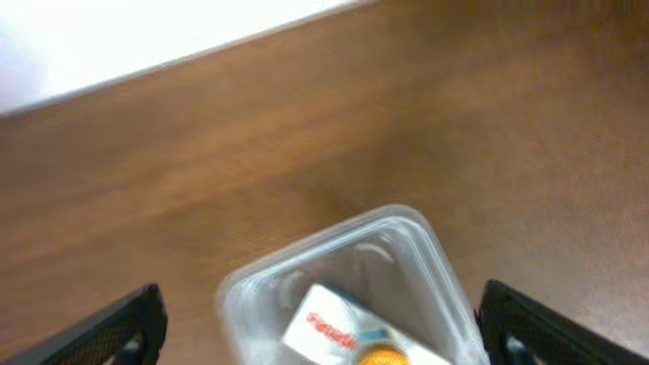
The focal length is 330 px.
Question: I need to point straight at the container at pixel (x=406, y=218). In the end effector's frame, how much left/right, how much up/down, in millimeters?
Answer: right by 49, then down by 32

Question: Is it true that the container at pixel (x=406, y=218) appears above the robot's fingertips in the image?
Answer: yes

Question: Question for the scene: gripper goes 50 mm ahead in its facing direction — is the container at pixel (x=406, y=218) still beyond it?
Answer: yes

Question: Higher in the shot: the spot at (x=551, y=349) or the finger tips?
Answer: the finger tips

